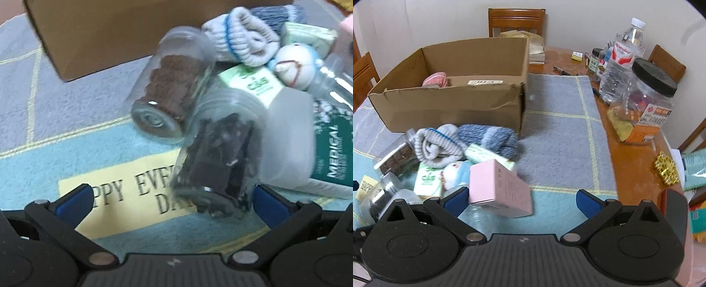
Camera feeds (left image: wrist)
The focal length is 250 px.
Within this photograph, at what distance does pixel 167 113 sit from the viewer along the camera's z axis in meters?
0.149

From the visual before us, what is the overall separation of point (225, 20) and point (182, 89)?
0.215 ft

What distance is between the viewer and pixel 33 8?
13.9 centimetres

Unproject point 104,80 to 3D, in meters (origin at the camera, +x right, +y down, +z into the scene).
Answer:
(-0.066, -0.057, 0.212)

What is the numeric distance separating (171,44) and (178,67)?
0.076 ft

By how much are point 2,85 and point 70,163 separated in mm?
148

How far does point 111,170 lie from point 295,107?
12.8cm

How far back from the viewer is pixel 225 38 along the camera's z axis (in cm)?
16.7

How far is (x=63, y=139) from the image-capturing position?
18.1 cm

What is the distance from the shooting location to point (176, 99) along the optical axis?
0.503ft

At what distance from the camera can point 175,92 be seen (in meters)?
0.155

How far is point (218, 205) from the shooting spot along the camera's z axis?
0.121 meters

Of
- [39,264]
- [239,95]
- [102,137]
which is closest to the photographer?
[39,264]

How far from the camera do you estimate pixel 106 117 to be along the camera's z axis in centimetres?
19.1

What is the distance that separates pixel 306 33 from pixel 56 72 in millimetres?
231

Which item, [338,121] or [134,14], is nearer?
[338,121]

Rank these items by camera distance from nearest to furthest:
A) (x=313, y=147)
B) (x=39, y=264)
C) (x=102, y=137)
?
(x=39, y=264) < (x=313, y=147) < (x=102, y=137)

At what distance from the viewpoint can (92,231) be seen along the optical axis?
0.478ft

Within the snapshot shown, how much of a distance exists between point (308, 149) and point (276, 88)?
0.074m

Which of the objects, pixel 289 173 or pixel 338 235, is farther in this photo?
pixel 289 173

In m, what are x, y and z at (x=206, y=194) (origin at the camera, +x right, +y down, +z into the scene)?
(0.015, 0.025, 0.117)

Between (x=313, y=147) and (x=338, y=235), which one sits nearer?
(x=338, y=235)

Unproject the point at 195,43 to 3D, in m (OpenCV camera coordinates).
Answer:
(0.015, -0.075, 0.172)
